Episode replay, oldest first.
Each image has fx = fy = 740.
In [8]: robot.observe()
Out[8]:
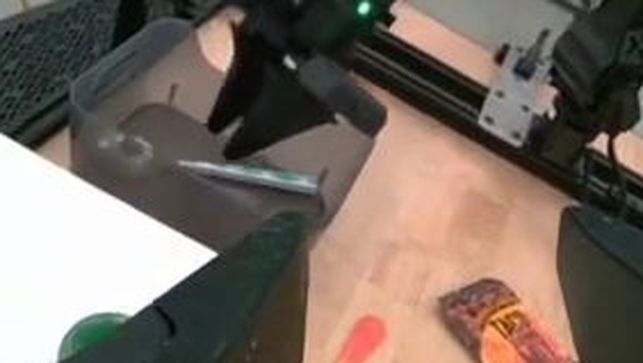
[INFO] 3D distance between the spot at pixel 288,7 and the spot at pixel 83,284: 8 in
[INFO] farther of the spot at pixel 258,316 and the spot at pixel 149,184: the spot at pixel 149,184
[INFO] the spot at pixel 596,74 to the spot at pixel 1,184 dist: 19 in
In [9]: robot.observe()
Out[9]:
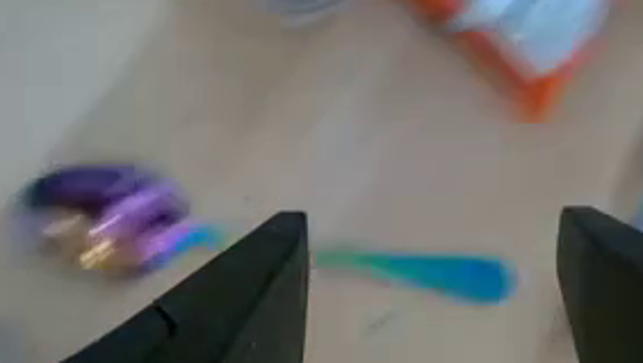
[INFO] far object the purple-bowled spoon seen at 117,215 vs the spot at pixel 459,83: the spot at pixel 459,83
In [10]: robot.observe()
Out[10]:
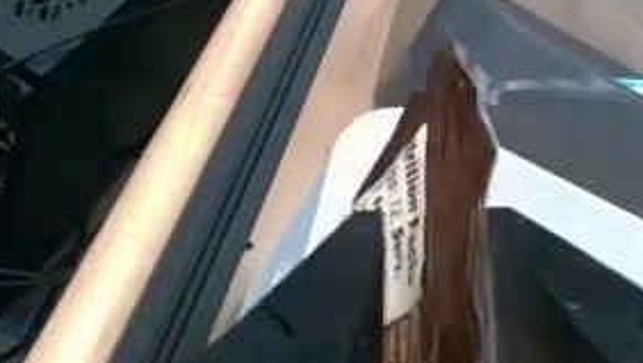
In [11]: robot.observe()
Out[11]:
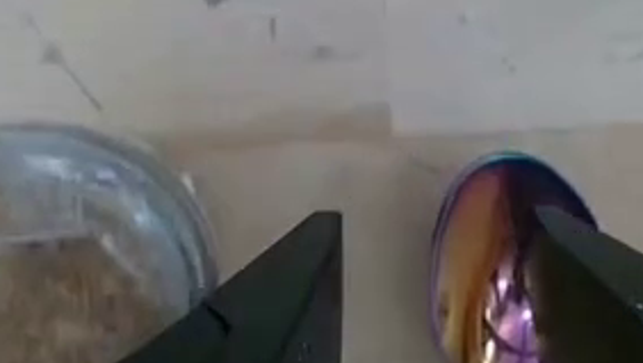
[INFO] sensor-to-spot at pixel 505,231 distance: 5 in
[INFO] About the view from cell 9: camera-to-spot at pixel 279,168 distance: 10 in
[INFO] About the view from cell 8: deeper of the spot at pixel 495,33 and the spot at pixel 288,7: the spot at pixel 495,33
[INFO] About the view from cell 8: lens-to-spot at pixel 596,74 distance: 24 in
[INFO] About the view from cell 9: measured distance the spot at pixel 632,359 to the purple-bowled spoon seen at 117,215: 7 in
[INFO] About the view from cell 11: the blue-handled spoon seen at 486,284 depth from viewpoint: 5 in
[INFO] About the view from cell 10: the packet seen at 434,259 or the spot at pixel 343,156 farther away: the spot at pixel 343,156
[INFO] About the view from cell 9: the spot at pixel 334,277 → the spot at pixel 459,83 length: 4 in
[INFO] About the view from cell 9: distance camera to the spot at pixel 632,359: 3 in
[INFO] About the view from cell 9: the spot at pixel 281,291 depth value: 3 in
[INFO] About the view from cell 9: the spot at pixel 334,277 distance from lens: 10 in
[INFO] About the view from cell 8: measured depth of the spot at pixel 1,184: 17 in
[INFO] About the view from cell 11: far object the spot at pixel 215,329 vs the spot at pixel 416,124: the spot at pixel 416,124
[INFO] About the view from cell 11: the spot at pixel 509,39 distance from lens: 5 in
